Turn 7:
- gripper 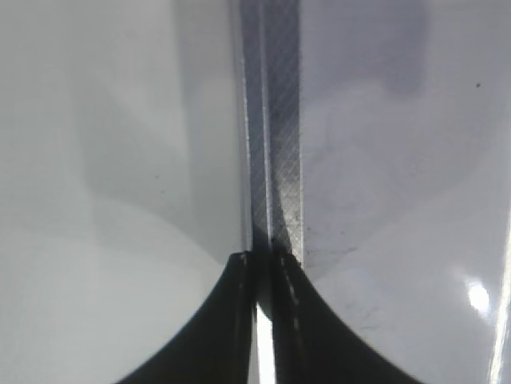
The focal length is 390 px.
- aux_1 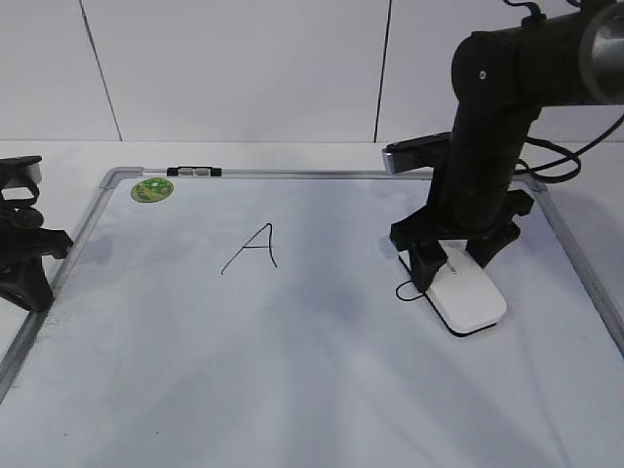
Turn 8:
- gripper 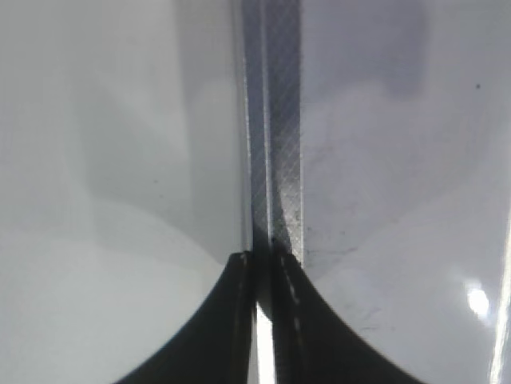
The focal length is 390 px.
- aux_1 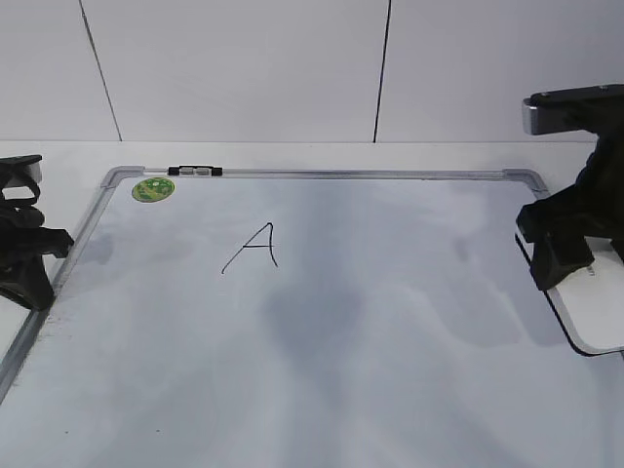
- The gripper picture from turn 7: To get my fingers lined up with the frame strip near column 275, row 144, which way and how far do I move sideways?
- 0.3 centimeters to the right
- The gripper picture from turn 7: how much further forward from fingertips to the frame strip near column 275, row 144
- 1.2 centimeters
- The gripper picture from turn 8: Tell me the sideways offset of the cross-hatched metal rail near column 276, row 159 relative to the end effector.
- 0.3 centimeters to the right
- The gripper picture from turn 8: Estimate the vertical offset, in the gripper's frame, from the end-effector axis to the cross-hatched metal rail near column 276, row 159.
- 4.0 centimeters up
